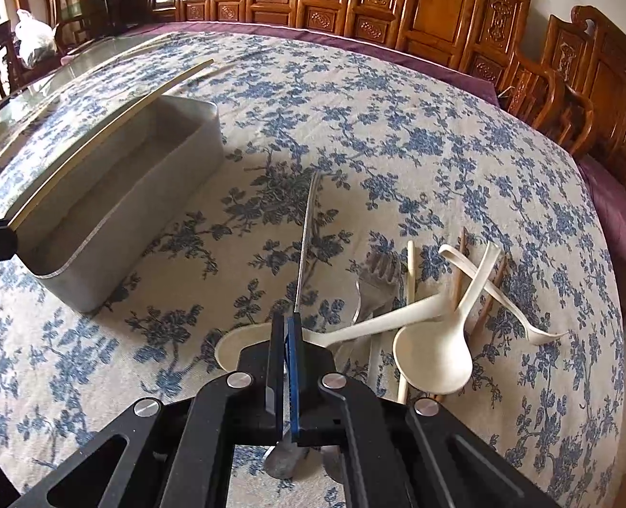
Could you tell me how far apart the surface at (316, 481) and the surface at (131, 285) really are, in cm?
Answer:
18cm.
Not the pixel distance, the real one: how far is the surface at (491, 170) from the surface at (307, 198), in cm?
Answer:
25cm.
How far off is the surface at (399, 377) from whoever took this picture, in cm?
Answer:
17cm.
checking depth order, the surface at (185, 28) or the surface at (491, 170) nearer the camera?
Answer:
The surface at (491, 170).
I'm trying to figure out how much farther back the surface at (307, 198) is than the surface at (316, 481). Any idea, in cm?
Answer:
12cm.
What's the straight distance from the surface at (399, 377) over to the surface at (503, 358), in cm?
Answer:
9cm.
